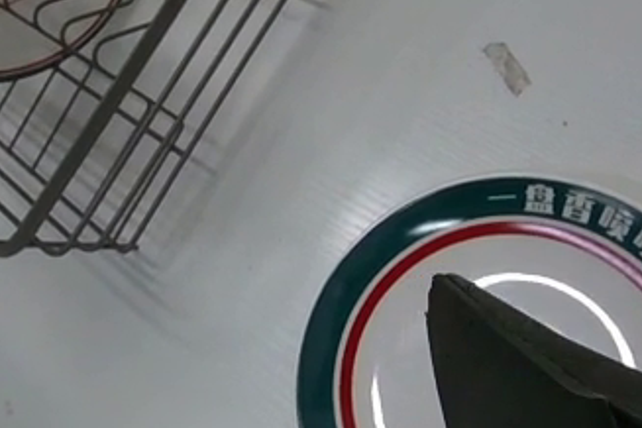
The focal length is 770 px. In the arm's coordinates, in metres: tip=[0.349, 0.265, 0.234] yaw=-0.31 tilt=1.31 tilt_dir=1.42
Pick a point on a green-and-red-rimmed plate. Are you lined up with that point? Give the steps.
Green-and-red-rimmed plate: pixel (562, 250)
Where the gripper would land if it went straight down: (498, 407)
Gap right in the picture ≈ 0.035 m
Gap up in the picture ≈ 0.060 m
Picture right, in the arm's axes = (cos(yaw), sin(yaw)) = (cos(-0.31), sin(-0.31)) = (0.952, -0.305)
Picture up, in the arm's axes = (-sin(yaw), cos(yaw)) = (0.305, 0.952)
Move = gap right * picture right + gap up * picture up = 0.035 * (0.952, -0.305) + 0.060 * (0.305, 0.952) = (0.052, 0.046) m
New position = tip + move = (0.349, 0.265) + (0.052, 0.046) = (0.401, 0.311) m
Distance to move = sqrt(0.052^2 + 0.046^2) = 0.069 m
Lined up (within 0.02 m)? 0.069 >= 0.02, so no
